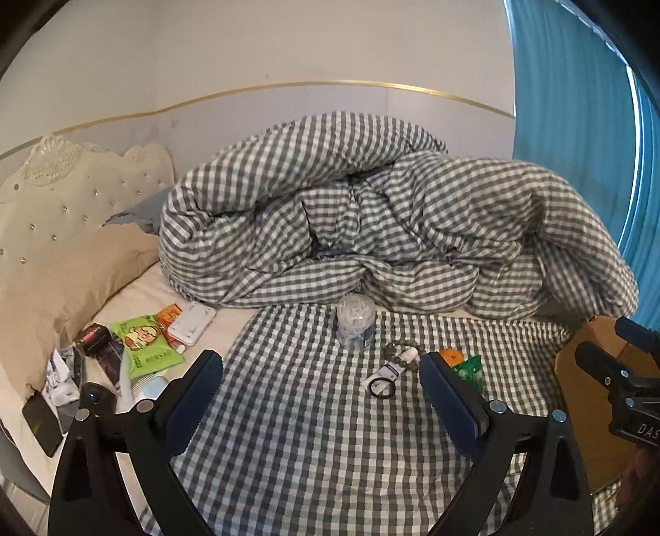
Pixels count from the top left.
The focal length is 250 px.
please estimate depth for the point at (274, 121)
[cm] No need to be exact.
110cm
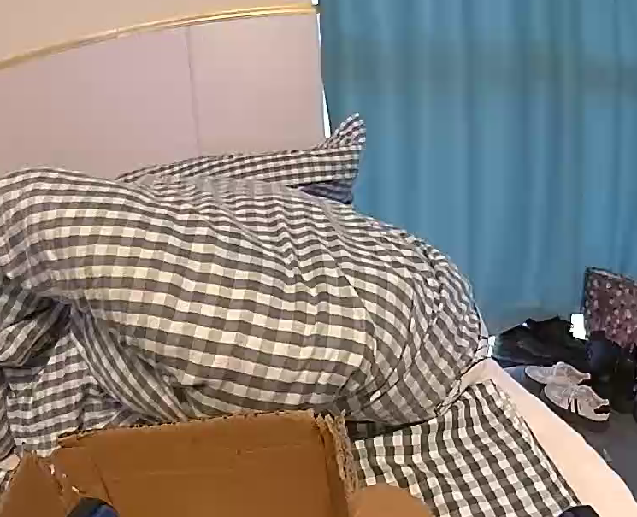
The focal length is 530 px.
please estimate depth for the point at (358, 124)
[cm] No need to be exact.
104cm
